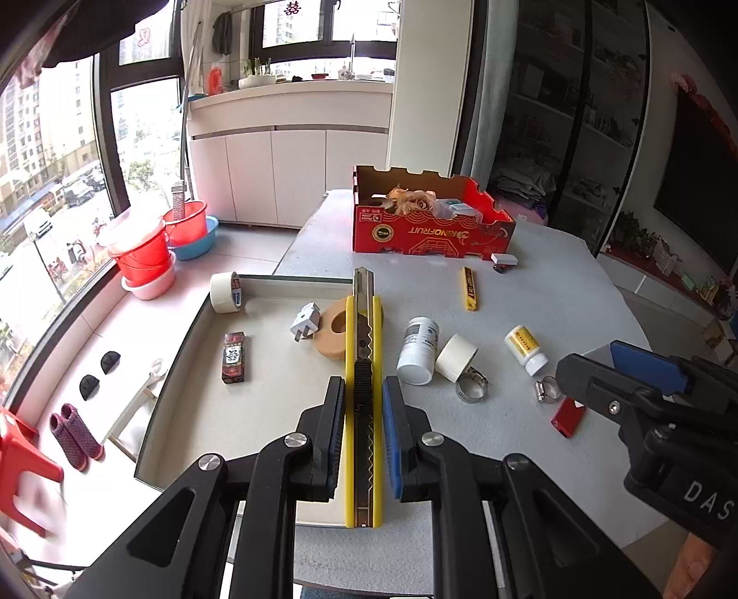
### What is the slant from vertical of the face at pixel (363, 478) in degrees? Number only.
60

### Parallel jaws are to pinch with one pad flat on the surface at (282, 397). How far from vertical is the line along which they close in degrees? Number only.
2

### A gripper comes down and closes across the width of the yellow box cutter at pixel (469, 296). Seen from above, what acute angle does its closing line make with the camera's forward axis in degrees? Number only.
81

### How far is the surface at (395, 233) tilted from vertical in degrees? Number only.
2

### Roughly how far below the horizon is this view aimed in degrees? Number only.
42

